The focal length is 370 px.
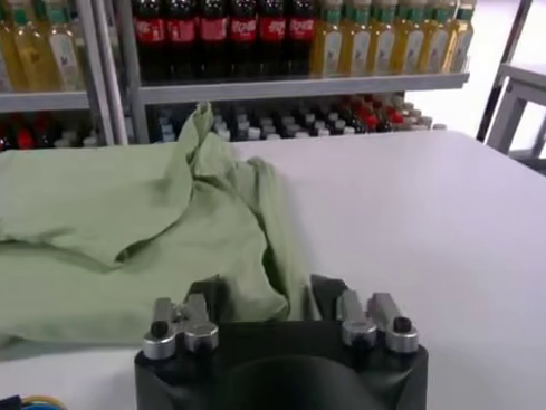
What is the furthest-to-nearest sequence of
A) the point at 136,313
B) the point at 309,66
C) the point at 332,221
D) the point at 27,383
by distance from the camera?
the point at 309,66
the point at 332,221
the point at 136,313
the point at 27,383

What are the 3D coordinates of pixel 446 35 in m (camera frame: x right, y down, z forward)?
(0.445, -0.437, 0.968)

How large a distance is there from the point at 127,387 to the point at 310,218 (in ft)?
0.585

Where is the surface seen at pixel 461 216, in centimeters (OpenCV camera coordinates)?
(15.7, 0.9, 31.3)

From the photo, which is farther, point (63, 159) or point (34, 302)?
point (63, 159)

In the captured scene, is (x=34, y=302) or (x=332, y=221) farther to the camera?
(x=332, y=221)

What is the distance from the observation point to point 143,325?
203 millimetres

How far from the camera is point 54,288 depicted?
222 millimetres

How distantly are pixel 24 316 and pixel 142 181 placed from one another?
0.522 feet

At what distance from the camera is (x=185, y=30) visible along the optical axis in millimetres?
833

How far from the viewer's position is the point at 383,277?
0.811 ft

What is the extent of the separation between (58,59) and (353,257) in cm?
82.9

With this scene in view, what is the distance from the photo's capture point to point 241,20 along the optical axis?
2.785ft

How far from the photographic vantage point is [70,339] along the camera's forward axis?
0.194 metres

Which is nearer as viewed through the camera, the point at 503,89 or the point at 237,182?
the point at 237,182

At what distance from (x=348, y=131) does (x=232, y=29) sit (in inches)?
15.86

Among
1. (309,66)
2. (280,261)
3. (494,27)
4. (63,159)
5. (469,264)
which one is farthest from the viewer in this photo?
(494,27)

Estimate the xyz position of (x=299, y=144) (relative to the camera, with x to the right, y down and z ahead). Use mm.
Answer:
(30, -68, 422)

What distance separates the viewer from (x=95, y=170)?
34.9 cm

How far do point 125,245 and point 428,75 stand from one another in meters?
0.976

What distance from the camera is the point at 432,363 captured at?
0.195 m

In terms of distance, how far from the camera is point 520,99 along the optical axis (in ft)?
2.906

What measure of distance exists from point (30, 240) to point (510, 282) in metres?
0.329
